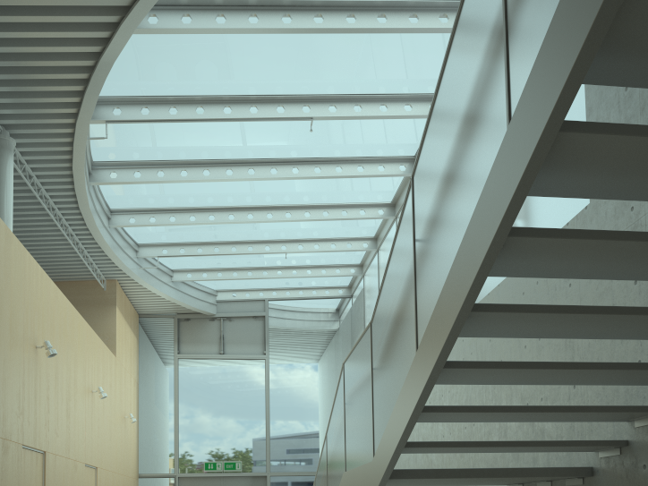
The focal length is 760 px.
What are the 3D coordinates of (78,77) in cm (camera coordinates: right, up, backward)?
(-224, 144, -776)

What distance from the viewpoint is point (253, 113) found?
9.75 meters

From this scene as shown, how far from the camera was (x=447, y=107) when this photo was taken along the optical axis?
12.0 ft

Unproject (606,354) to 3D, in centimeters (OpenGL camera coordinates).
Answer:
(193, -74, -511)

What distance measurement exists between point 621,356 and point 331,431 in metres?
3.62

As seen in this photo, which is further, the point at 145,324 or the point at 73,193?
the point at 145,324

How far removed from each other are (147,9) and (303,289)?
11.2 metres

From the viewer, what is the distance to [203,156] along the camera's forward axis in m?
10.8

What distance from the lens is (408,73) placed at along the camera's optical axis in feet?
30.1

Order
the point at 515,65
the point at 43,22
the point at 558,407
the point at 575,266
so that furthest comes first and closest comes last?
the point at 43,22
the point at 558,407
the point at 575,266
the point at 515,65

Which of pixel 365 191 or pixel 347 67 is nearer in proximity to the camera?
pixel 347 67

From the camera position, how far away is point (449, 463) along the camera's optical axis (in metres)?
8.75

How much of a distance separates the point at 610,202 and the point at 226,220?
8042 millimetres

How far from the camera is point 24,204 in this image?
34.8 feet

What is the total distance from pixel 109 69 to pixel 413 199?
14.1 feet

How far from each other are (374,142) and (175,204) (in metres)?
3.41

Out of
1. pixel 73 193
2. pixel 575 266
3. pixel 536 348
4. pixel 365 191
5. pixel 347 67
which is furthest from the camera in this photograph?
pixel 365 191

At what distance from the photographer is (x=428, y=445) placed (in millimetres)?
4538

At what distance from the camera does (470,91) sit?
3.32 m

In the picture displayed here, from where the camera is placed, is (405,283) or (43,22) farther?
(43,22)

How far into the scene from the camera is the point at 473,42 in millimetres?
3314

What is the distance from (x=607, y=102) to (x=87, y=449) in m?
8.44

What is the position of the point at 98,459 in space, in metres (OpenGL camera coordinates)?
(-3.54, -3.31, -11.60)
